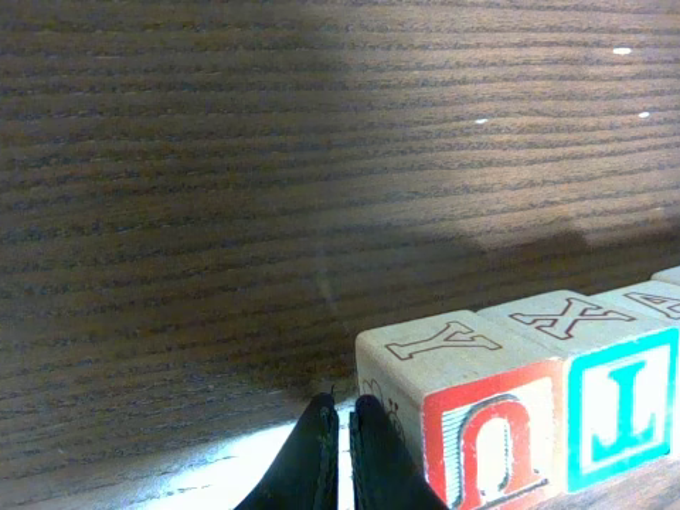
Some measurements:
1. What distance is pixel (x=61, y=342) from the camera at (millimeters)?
Approximately 81 millimeters.
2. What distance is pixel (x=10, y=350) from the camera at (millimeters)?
Approximately 79 millimeters.
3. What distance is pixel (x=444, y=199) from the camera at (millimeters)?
Approximately 102 millimeters.
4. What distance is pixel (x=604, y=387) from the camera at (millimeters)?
Approximately 86 millimeters.
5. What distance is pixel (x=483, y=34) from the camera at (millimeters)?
Approximately 98 millimeters.
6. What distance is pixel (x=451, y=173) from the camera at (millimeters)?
Approximately 101 millimeters.
